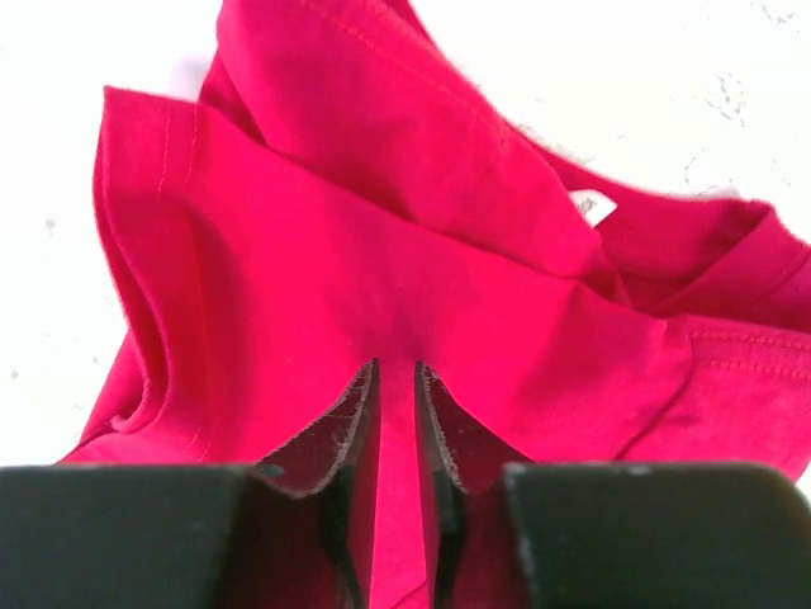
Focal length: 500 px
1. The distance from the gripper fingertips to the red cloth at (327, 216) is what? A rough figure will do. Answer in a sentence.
The gap between the jaw tips and the red cloth at (327, 216) is about 0.05m.
